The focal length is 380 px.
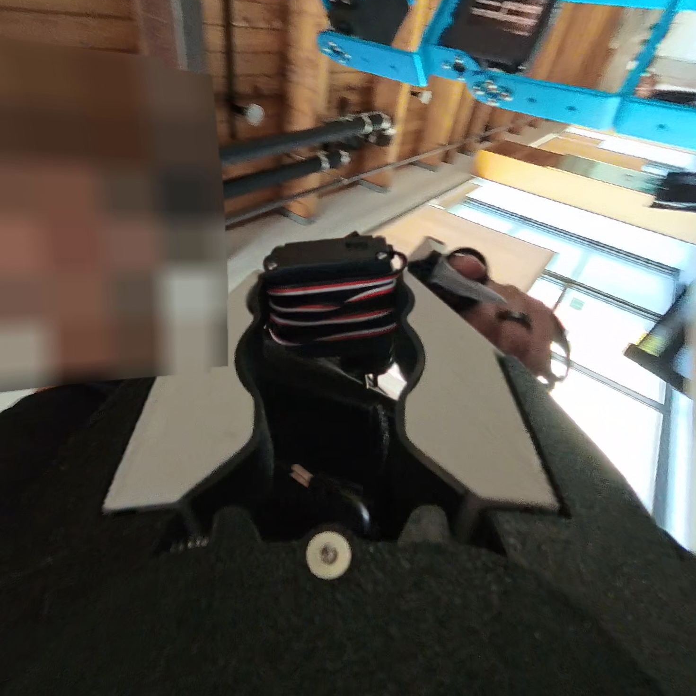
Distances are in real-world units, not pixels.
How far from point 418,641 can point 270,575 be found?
1.9cm

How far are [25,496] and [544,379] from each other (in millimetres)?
343

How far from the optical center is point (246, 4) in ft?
6.812

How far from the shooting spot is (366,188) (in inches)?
154.53

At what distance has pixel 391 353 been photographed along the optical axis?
14.1cm

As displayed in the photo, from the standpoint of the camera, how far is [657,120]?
0.146 meters

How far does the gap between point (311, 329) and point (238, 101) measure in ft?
9.538

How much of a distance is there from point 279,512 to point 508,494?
205mm

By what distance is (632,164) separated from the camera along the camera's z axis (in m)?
4.625

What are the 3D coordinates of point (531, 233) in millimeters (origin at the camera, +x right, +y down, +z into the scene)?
(2117, -1379, 4420)

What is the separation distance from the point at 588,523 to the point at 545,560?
0.010m

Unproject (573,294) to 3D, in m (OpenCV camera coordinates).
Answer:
(2.070, -0.538, 3.581)

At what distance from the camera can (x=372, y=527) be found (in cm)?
24.0

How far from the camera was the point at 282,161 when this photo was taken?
290.5 cm

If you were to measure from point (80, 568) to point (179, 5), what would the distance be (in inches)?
88.76

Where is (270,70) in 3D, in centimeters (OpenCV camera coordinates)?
(-55.0, -195.9, 245.1)

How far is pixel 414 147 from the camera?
14.982 feet

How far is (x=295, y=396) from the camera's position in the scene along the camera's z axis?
0.194 m
